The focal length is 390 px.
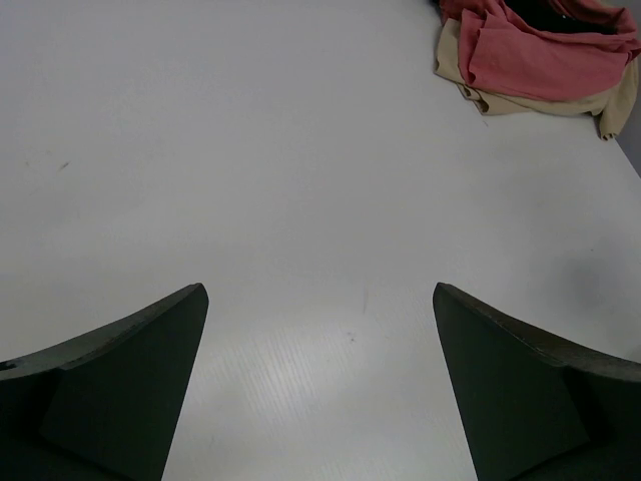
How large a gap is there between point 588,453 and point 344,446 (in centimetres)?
32.0

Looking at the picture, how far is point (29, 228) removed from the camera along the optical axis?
1.083ft

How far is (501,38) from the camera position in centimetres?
58.6

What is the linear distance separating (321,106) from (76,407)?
464 mm

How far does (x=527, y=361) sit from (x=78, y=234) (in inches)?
14.42

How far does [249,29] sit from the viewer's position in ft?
1.63

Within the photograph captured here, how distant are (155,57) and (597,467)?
50.0 cm

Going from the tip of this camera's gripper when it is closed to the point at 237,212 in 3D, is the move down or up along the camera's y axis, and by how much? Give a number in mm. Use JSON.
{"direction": "up", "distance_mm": 51}

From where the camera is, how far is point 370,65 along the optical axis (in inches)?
21.54

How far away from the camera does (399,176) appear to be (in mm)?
487

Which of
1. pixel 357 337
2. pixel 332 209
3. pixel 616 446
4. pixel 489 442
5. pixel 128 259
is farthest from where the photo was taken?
pixel 332 209

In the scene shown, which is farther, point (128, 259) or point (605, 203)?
point (605, 203)

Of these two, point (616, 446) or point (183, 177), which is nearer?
point (616, 446)

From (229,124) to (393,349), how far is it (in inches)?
11.71

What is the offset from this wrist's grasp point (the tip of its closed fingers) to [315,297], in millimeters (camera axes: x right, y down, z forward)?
(-5, 33, 243)

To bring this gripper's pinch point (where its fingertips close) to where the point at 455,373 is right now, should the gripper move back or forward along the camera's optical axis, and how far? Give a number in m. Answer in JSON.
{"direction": "back", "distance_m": 0.021}

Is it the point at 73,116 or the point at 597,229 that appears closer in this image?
the point at 73,116

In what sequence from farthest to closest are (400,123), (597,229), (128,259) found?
1. (597,229)
2. (400,123)
3. (128,259)

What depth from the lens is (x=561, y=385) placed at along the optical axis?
71 millimetres

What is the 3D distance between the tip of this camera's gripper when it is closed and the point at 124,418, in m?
0.08

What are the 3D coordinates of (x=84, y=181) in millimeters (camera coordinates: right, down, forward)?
(-219, -60, 359)

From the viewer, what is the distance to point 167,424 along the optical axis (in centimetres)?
11.6

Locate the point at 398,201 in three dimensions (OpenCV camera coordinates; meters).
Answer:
(0.091, -0.054, 0.472)

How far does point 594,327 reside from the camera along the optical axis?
50.9 centimetres

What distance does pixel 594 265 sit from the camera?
0.55 metres

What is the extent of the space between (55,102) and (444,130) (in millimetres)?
462

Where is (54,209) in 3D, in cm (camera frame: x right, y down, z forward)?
(-23.5, -3.2, 34.2)
